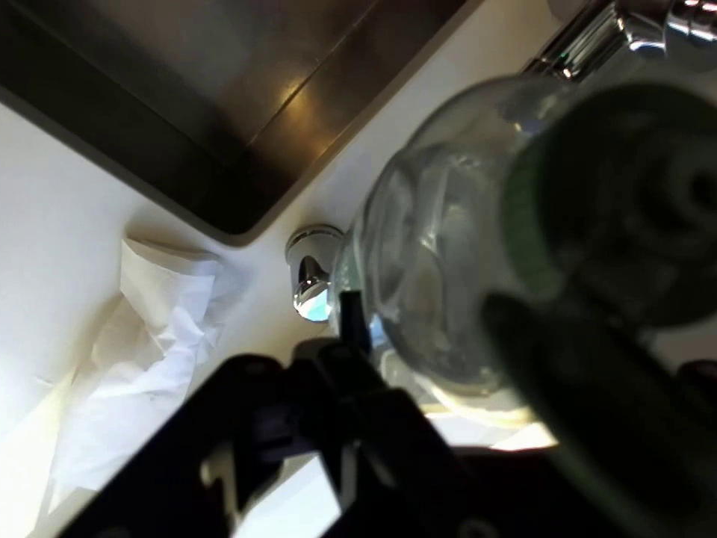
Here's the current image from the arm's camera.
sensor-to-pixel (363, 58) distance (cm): 48.4
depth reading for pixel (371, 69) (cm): 46.2
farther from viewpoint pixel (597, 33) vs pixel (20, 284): pixel (20, 284)
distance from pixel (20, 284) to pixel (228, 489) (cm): 33.5
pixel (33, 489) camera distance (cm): 47.3
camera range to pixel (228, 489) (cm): 9.7
